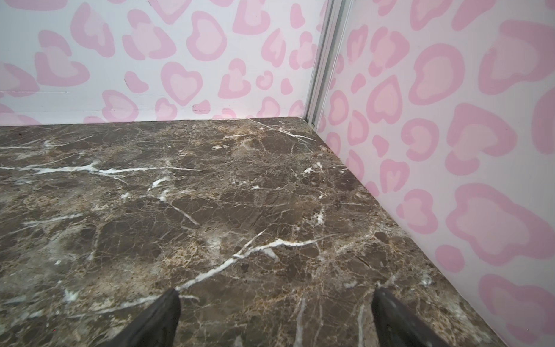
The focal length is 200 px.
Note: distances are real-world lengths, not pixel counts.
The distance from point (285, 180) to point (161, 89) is 29.4 cm.
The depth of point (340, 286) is 19.7 cm.
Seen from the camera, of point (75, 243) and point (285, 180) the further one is point (285, 180).
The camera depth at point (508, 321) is 22.4 cm.
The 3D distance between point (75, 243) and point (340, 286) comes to 25.9 cm.
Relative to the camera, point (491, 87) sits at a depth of 22.1 cm.
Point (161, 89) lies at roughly 37.9 cm from the camera.
